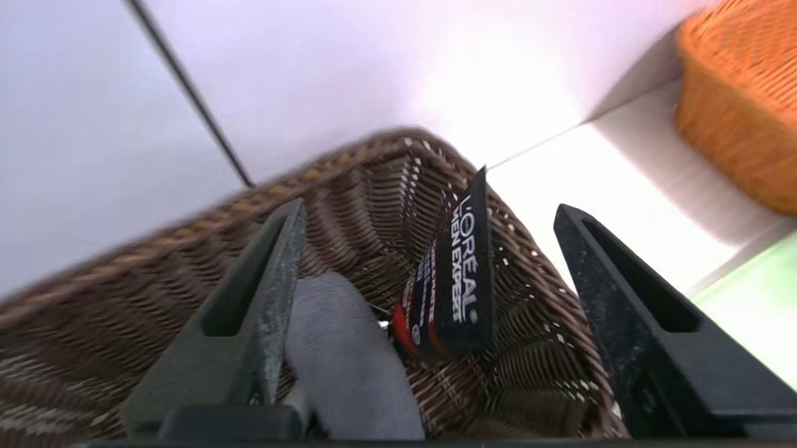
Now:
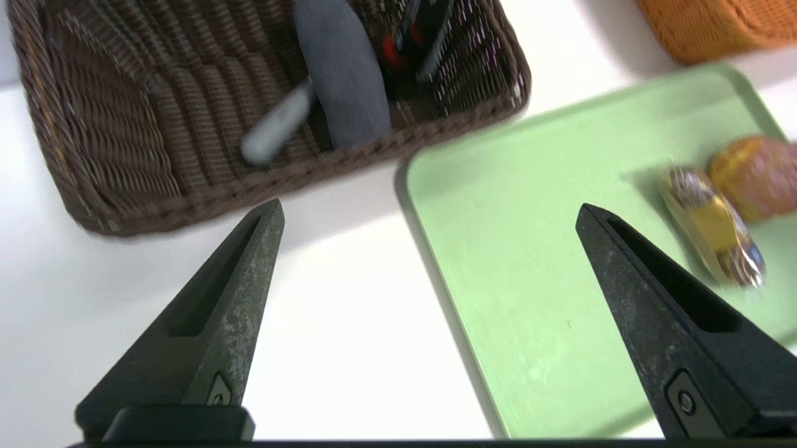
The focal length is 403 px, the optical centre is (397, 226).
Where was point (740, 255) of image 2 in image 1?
out of view
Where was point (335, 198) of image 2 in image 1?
out of view
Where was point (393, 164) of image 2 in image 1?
out of view
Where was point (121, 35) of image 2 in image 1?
[61, 389]
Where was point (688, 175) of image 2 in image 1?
out of view
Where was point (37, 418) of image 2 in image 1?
out of view
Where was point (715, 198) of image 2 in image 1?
out of view
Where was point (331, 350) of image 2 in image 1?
out of view
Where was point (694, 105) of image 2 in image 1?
out of view
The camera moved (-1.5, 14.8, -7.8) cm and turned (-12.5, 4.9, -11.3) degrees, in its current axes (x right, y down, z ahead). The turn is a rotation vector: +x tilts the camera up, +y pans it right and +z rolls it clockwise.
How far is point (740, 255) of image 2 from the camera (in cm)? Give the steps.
In image 1: out of view, so can't triangulate
Estimated depth ≈ 32.7 cm
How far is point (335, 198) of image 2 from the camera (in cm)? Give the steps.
In image 1: out of view, so can't triangulate
Estimated depth ≈ 33.9 cm
